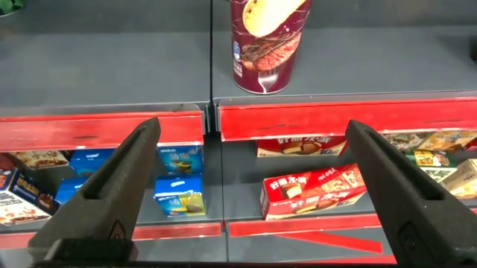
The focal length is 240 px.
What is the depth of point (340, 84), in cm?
26.2
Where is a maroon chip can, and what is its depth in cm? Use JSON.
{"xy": [269, 21], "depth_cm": 19.5}
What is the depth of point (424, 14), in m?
0.338
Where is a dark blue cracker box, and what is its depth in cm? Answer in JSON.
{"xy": [177, 190], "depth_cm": 47.1}
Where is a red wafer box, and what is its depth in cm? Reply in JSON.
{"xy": [299, 193], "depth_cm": 49.3}
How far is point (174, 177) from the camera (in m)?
0.487
